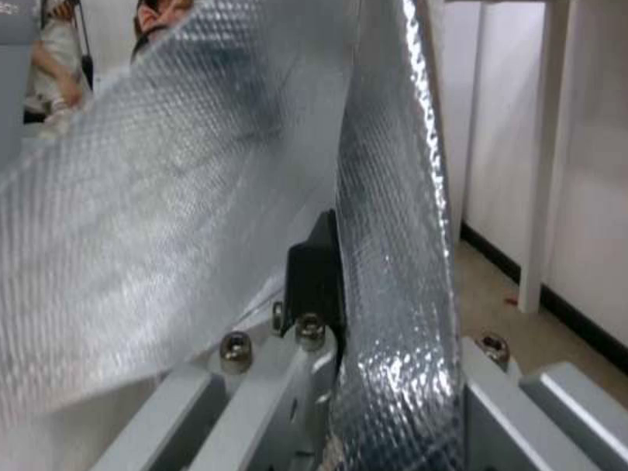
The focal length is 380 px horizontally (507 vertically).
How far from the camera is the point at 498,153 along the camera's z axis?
4.269ft

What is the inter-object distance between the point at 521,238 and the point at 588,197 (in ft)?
0.895

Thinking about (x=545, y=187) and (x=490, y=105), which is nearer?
(x=545, y=187)

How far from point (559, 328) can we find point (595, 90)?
0.481 metres

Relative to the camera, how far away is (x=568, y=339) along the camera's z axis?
1.013 meters

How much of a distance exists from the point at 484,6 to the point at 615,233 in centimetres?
72.6

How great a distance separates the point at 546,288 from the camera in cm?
112.2

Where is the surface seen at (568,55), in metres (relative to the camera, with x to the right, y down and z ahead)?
(0.673, -0.357, 0.989)

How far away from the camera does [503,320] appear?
1089 millimetres

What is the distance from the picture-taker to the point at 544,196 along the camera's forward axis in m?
1.019

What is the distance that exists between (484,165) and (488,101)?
171 mm

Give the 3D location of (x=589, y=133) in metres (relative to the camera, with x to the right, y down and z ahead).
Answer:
(0.694, -0.193, 0.948)

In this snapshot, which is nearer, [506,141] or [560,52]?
[560,52]

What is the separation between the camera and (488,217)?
1385 mm

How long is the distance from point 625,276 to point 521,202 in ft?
1.192

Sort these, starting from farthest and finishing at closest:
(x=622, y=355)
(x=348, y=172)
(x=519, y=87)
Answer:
(x=519, y=87) → (x=622, y=355) → (x=348, y=172)

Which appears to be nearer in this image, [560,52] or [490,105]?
[560,52]

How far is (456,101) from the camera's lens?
137.1cm

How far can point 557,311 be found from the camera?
3.568 ft

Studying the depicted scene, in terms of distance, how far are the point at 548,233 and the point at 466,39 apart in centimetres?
57.2

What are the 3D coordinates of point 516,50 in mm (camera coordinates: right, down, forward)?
(638, -437, 1177)

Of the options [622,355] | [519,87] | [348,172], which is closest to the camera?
[348,172]

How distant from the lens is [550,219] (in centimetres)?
109.4
